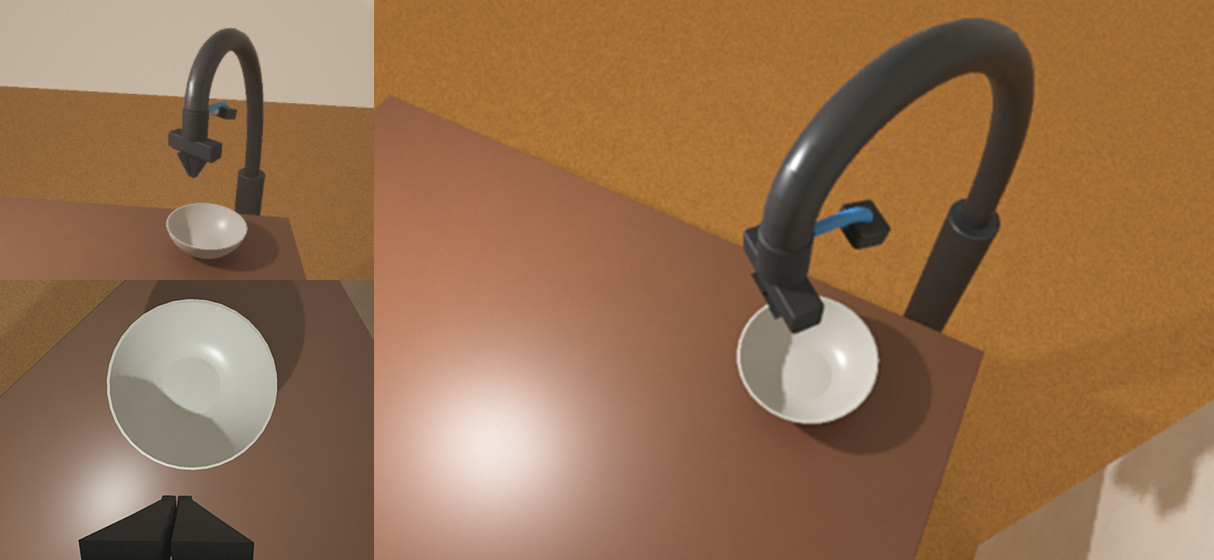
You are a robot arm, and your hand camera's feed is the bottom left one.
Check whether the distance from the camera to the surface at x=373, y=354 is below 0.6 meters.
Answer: yes
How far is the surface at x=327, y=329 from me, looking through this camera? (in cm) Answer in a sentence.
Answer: Measured from the camera, the surface at x=327, y=329 is 30.1 centimeters away.
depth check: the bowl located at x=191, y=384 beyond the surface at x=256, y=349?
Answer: yes
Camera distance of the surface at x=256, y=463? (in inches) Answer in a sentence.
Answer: The distance between the lens and the surface at x=256, y=463 is 13.7 inches.
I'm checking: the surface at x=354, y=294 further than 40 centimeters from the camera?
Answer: yes
